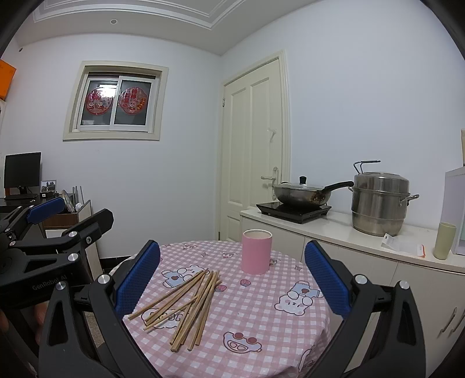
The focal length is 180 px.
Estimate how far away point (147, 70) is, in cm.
144.8
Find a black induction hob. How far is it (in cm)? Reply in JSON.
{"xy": [273, 209], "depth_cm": 82.1}
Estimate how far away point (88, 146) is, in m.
1.234
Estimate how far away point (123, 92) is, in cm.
141.8
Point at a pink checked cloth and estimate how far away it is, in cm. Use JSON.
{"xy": [267, 326], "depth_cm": 25.2}
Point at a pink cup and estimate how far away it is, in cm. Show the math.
Location: (255, 240)
Edges: (241, 251), (270, 252)
Size in the image = √((270 - 241)² + (252 - 251)²) = 29 px
Physical size ≈ 7.6 cm
Distance from the camera = focal length · physical size / size in the image = 180 · 7.6 / 29 = 47.2 cm
